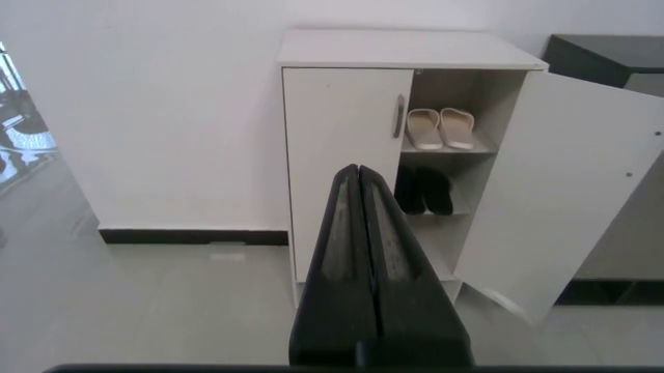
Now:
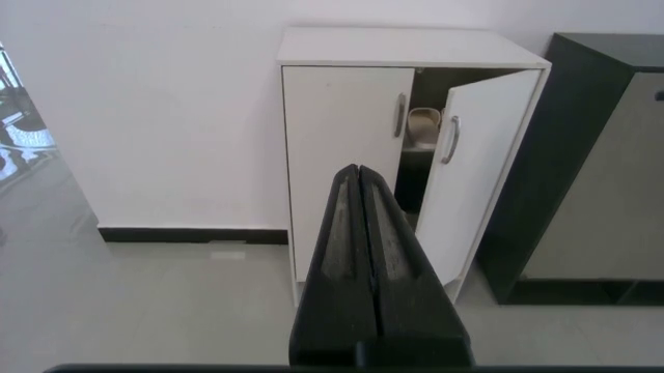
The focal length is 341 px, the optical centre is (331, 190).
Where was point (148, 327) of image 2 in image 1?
[149, 329]
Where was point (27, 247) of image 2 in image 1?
[27, 249]
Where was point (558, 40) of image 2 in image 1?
[556, 42]
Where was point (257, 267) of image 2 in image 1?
[258, 269]
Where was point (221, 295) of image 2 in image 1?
[221, 297]
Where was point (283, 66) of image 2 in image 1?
[284, 68]
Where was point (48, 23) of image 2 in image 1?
[50, 25]
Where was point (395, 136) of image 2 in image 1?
[394, 137]
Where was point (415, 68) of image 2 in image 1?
[414, 70]
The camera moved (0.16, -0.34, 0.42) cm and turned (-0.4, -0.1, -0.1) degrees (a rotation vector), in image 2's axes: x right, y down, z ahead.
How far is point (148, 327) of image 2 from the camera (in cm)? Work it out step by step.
Same point in image 1: (149, 329)
Lens distortion: small
Without the rotation = (149, 329) rotated by (0.4, 0.1, 0.1) degrees = (150, 326)
Disparity in x = 150 − 148 = 2 px, too small to triangulate
Depth by eye ≈ 100.3 cm
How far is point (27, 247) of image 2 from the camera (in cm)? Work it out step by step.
Same point in image 1: (27, 249)
Lens distortion: small
Without the rotation = (27, 249) rotated by (0.4, 0.1, 0.1) degrees = (28, 246)
Disparity in x = 28 − 27 = 1 px, too small to triangulate
Depth by eye ≈ 121.3 cm
